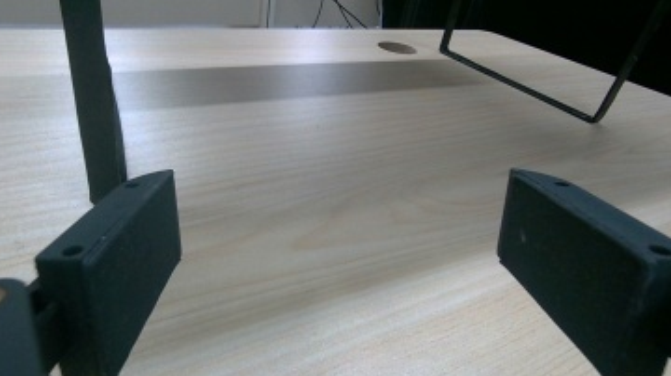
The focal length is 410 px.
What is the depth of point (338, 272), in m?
0.203
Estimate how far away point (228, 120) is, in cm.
32.8
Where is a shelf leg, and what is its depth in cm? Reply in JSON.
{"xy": [90, 77], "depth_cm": 15.5}
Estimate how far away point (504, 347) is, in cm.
17.8
